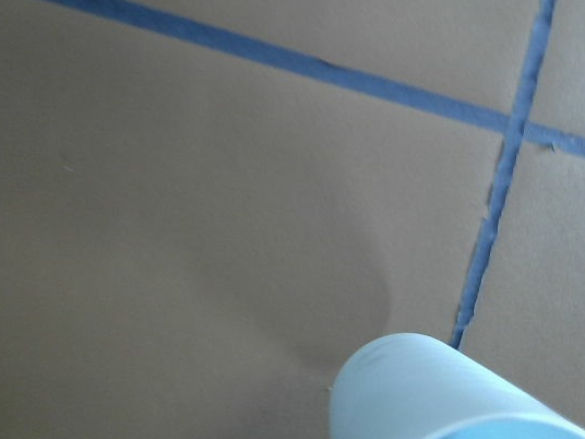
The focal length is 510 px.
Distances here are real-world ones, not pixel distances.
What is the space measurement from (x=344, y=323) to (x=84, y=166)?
13.8cm

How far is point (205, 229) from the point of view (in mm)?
231

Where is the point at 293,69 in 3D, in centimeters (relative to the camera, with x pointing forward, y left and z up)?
(23.0, 0.0, 6.8)

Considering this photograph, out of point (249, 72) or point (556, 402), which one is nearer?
point (249, 72)

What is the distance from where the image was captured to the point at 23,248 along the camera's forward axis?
0.220 metres

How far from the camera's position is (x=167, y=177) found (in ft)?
0.743

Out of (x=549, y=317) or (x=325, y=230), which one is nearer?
(x=325, y=230)

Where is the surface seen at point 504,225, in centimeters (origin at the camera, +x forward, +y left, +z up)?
(25.3, -10.7, -0.3)

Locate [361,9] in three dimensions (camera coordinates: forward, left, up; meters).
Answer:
(0.232, -0.032, 0.097)

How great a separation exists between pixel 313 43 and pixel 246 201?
0.258 feet

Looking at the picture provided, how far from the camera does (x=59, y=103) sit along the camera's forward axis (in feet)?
0.711

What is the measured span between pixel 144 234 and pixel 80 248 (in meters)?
0.028

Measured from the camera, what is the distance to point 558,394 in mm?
267

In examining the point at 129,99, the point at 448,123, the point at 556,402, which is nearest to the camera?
the point at 129,99

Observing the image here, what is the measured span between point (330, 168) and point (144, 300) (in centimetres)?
10.4

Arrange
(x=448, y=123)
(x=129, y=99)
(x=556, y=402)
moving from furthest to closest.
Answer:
(x=556, y=402) → (x=448, y=123) → (x=129, y=99)

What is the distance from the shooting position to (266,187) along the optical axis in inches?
9.19

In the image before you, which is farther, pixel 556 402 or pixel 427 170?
pixel 556 402

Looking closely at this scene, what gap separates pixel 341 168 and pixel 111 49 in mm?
113

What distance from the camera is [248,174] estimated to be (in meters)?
0.232

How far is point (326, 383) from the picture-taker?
0.247 m

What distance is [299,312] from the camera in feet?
0.792

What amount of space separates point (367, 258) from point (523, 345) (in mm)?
97
